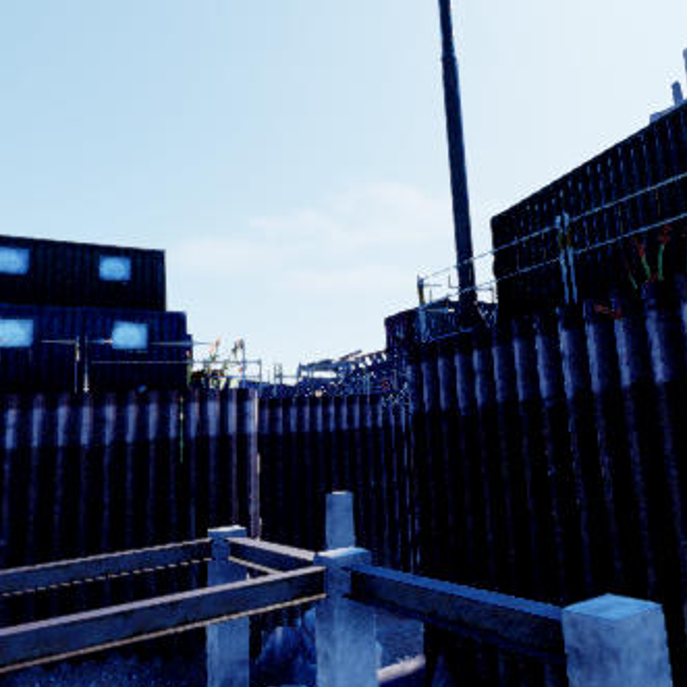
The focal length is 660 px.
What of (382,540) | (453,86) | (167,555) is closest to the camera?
(453,86)

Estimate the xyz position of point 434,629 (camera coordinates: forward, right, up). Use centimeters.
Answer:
(1170, 169, -489)

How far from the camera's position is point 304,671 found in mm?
15964

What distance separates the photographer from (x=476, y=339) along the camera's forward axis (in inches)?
418

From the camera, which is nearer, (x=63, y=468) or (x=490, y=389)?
(x=490, y=389)

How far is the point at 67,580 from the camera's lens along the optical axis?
13.1 metres

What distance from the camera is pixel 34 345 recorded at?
1977 centimetres

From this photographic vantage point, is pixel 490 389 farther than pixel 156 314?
No

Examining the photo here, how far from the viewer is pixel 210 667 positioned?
1401 cm

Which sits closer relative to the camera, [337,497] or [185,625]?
[185,625]

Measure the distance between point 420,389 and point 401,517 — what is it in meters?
14.8

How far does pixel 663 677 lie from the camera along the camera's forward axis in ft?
17.4

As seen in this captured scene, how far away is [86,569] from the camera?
13.2m

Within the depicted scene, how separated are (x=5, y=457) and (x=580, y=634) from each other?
1475 cm

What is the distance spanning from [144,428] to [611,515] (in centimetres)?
1313

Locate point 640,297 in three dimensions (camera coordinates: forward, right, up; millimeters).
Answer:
(7856, 3791, 586)

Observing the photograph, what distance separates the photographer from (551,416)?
9105mm

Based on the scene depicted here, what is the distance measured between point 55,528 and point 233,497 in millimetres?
4099

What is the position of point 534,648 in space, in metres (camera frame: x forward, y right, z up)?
(6.31, 1.87, -2.89)

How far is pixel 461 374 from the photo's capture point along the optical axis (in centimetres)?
1099

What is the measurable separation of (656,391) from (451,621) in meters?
3.57

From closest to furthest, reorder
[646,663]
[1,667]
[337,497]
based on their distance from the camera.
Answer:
[646,663] → [1,667] → [337,497]

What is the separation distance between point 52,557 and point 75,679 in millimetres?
2694
